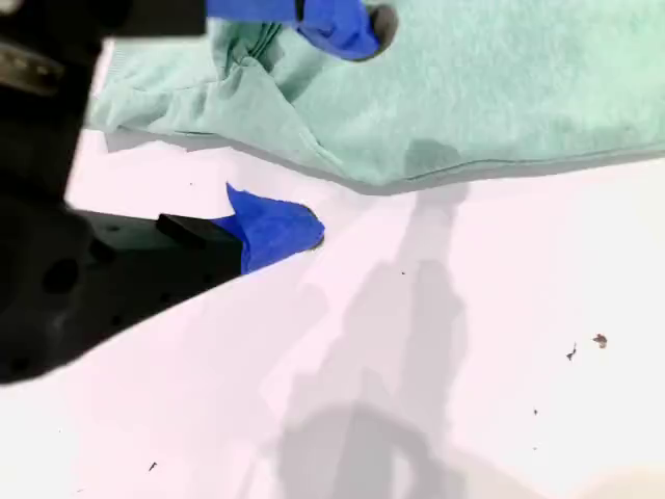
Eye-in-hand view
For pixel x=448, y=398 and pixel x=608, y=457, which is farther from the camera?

pixel x=448, y=398

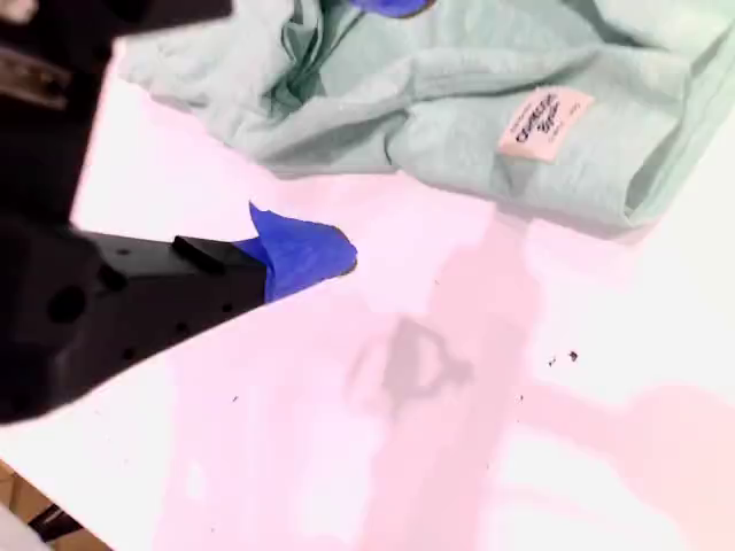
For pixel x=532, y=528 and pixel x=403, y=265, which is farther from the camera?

pixel x=403, y=265

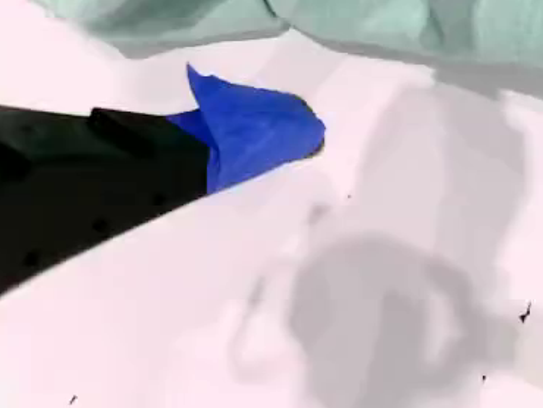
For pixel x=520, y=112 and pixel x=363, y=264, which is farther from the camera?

pixel x=363, y=264

